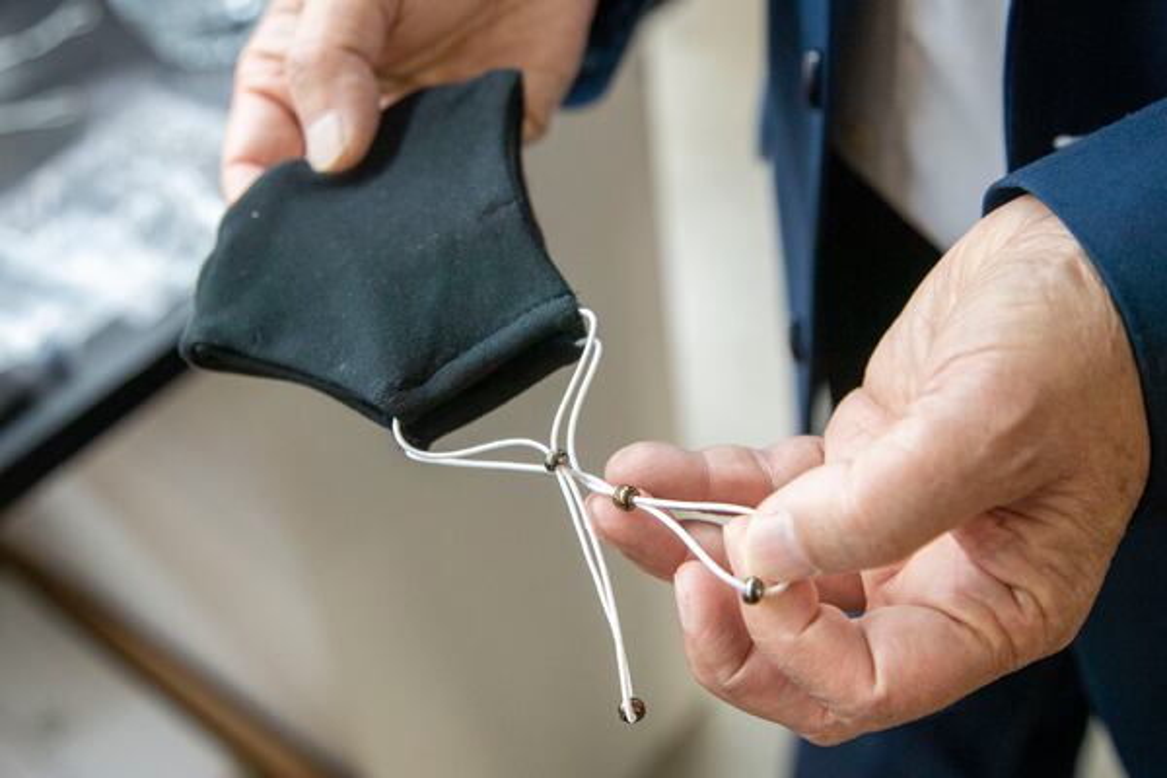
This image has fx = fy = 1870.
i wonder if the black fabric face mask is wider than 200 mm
Nope
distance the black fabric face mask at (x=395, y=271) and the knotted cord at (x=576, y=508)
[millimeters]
About 78 mm
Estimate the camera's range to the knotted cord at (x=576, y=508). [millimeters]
About 443 mm
